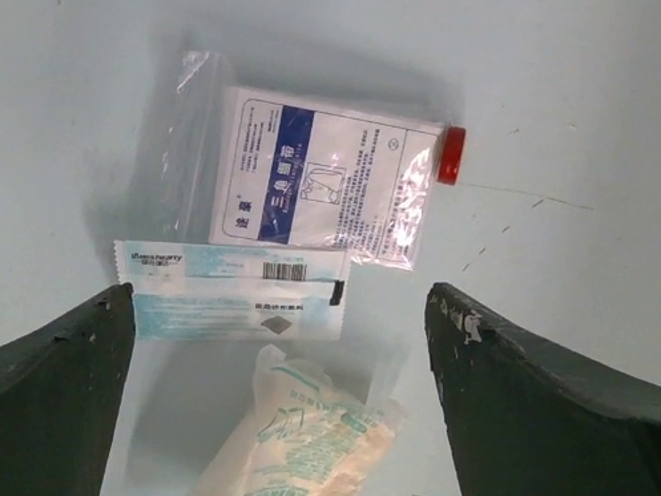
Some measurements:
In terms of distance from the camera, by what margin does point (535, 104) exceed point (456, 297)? The additional distance from the camera to point (535, 104), beyond point (456, 297), is 137 millimeters.
